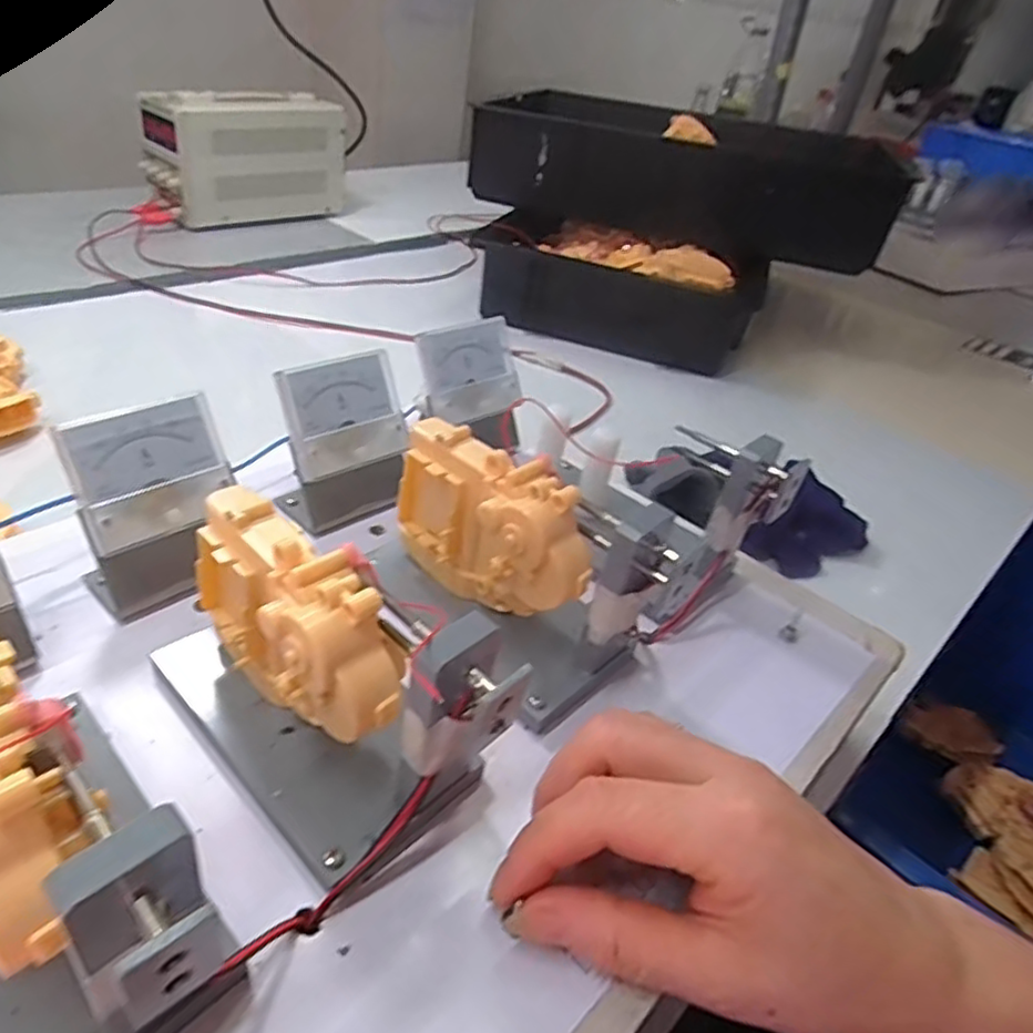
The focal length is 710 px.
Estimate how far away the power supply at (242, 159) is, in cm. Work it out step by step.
Opposite edges: (140, 162), (344, 162)
Real size ~ 29.9 cm
Size in pixels = 344 - 140 = 204 px
Distance = focal length * real size / size in pixels = 710 * 29.9 / 204 = 104.1 cm
